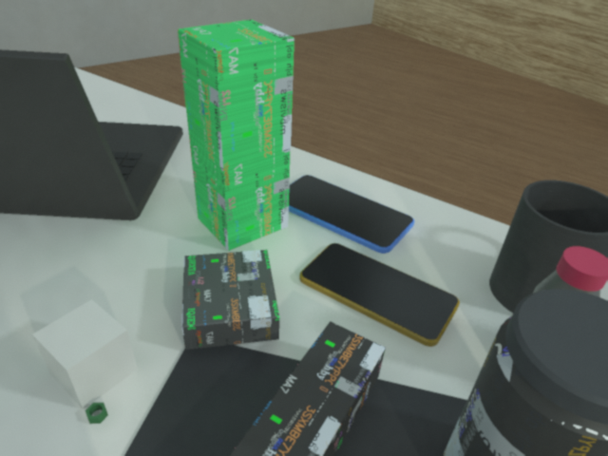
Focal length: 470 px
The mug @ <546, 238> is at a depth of 38.6 cm.
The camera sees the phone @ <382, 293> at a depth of 44.0 cm.
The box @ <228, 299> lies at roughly 39.3 cm from the camera.
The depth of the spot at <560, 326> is 22.4 cm.
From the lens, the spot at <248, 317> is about 37.8 cm away.
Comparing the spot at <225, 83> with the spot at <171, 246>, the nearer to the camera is the spot at <225, 83>.
